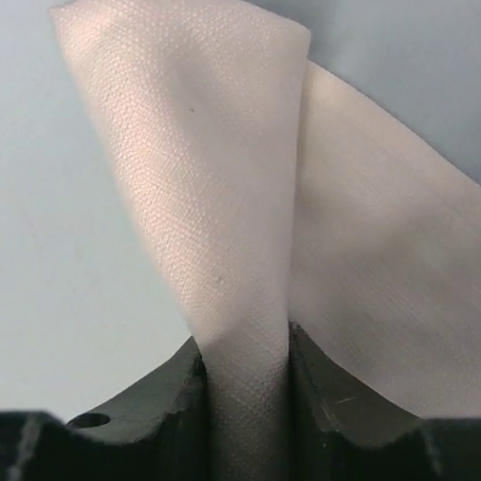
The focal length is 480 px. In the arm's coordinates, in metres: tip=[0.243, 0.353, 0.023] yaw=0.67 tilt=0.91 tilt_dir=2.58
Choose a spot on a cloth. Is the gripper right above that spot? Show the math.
Cloth: pixel (283, 200)
Going straight down, the gripper lands at: (258, 328)
Gap right in the image: about 0.015 m
Gap up in the image: about 0.039 m
Image right, in the arm's axes = (cos(yaw), sin(yaw)) = (cos(0.67), sin(0.67)) = (0.784, 0.621)
Image up, in the arm's axes = (-sin(yaw), cos(yaw)) = (-0.621, 0.784)
Move = gap right * image right + gap up * image up = 0.015 * (0.784, 0.621) + 0.039 * (-0.621, 0.784) = (-0.012, 0.040) m
New position = tip + move = (0.243, 0.353) + (-0.012, 0.040) = (0.231, 0.393) m
Distance to move = sqrt((-0.012)^2 + 0.040^2) = 0.042 m
Lined up (within 0.02 m)? 0.042 >= 0.02, so no
